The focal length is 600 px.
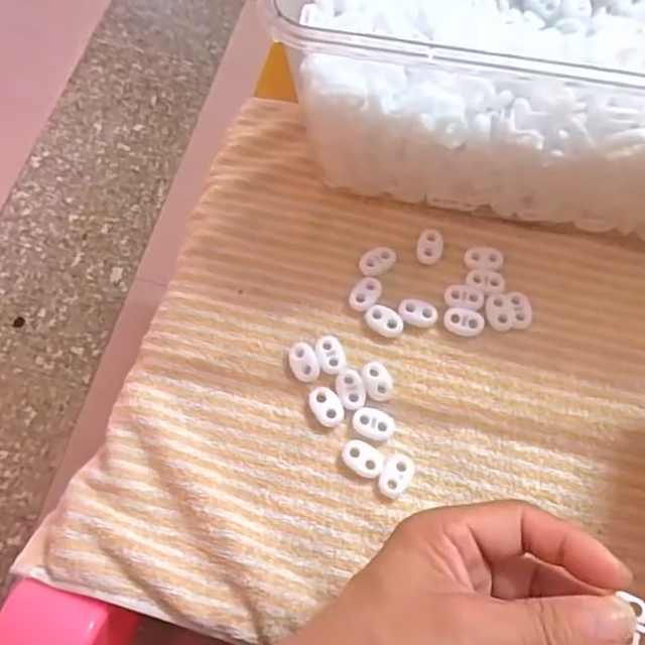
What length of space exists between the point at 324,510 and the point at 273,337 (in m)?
0.100

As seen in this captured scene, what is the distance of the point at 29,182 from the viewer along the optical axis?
99.1 centimetres

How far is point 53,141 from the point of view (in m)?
1.020

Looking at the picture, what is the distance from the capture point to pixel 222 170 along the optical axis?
387mm

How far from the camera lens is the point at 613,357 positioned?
1.117 feet

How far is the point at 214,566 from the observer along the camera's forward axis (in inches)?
11.69

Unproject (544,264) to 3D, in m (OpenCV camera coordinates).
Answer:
(0.132, -0.035, 0.358)

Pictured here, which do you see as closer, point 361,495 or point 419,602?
point 419,602

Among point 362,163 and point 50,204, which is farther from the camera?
point 50,204

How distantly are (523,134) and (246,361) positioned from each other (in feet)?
0.607

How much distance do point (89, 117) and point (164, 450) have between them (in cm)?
90.3

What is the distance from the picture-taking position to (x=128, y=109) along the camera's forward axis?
3.443 feet

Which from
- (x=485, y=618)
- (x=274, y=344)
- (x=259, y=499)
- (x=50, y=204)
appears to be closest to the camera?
(x=485, y=618)

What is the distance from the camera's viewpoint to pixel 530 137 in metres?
0.283

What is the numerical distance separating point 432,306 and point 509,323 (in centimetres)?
4.4

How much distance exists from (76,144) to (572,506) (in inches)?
38.65

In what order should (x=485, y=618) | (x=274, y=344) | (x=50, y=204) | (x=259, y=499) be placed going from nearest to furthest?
(x=485, y=618) < (x=259, y=499) < (x=274, y=344) < (x=50, y=204)

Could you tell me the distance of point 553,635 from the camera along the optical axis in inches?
8.14

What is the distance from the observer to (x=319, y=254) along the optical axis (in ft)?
1.206

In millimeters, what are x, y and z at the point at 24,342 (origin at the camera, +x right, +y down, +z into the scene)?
(-438, 29, 884)

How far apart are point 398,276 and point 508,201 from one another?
75 millimetres

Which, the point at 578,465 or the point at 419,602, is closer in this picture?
the point at 419,602

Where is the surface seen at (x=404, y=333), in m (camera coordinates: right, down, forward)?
(0.047, 0.006, 0.343)
